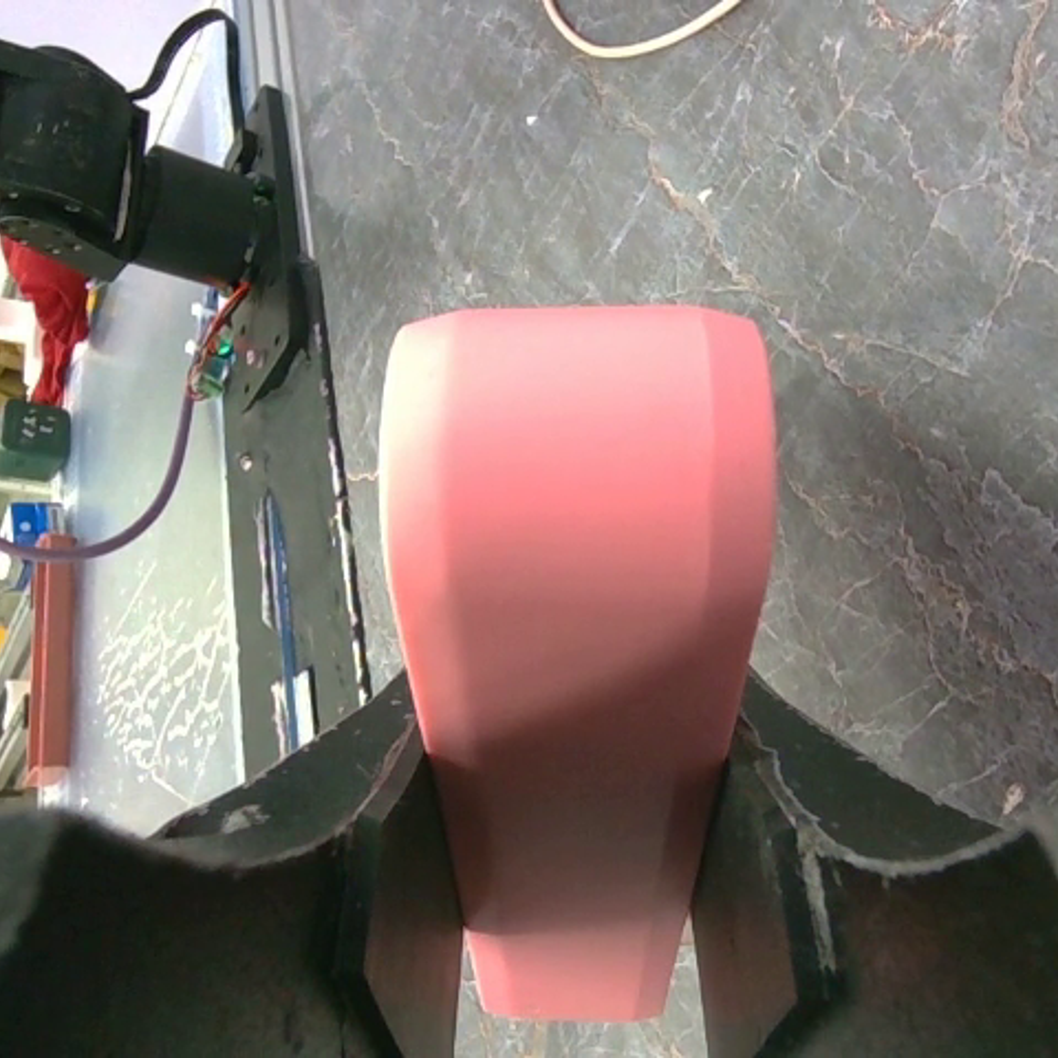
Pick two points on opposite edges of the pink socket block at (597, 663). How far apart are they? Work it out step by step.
Physical size ~ 2.9 cm
Edge pixels: (406, 663), (748, 663)
Size in the image = 748 - 406 = 342 px
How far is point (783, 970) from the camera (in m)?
0.068
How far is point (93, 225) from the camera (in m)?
0.448
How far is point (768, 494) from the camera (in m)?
0.072
